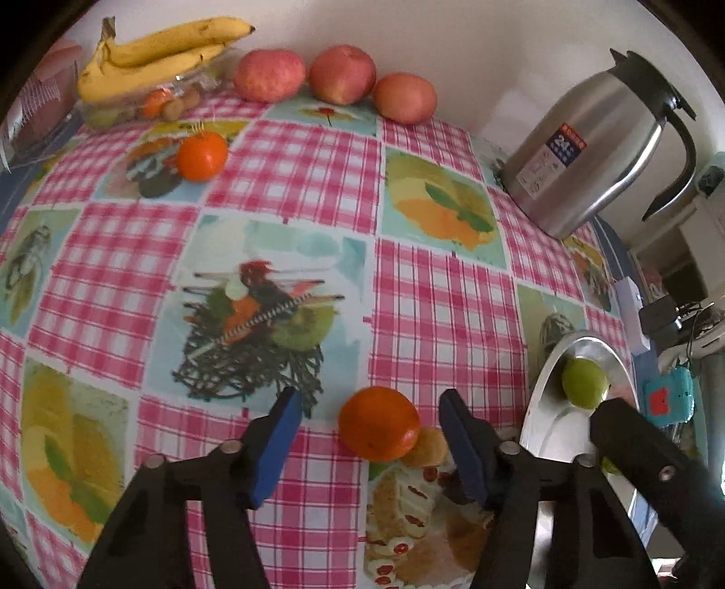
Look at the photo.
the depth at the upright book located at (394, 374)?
I don't see an upright book.

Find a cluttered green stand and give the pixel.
I don't see the cluttered green stand anywhere in the frame.

Determine whether pixel (223, 166) is positioned at a distance of less than 30 cm from the camera.
yes

How far into the scene is pixel (337, 386), counting from the camera?
13.8 cm

Give a pixel on a small brown fruit, and its distance along the optical axis in cm.
(428, 446), 12.0 cm

What's the depth of the orange located at (379, 424) in this frame?
10.8 cm

